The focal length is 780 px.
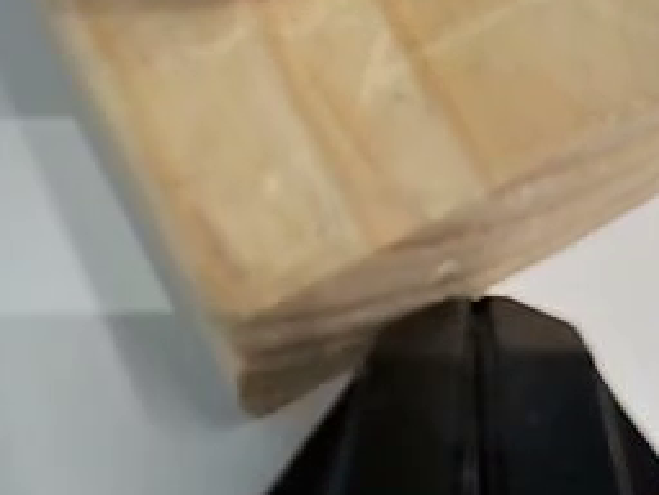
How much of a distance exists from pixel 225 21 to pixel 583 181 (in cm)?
4.5

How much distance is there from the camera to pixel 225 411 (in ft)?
0.306

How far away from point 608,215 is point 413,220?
34mm

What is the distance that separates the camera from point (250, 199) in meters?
0.084

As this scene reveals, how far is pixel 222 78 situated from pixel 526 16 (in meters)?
0.035

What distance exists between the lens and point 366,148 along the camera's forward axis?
0.085m

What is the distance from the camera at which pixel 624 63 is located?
0.283 feet

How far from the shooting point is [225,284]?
0.266ft

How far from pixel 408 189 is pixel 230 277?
0.020m

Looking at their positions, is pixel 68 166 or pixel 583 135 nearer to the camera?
pixel 583 135

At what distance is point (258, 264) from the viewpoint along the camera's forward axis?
3.19 inches

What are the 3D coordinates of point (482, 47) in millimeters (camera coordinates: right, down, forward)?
(17, -23, 89)

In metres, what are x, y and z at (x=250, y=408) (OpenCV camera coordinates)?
(-0.009, 0.019, 0.095)

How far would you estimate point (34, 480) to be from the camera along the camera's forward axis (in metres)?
0.095

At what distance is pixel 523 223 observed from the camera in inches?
3.57

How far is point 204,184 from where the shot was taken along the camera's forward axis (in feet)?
0.280

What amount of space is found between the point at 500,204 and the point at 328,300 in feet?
0.071

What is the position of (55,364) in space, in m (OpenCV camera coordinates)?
(-0.032, 0.014, 0.100)

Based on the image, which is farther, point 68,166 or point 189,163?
point 68,166

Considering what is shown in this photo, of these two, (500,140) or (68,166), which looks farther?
(68,166)
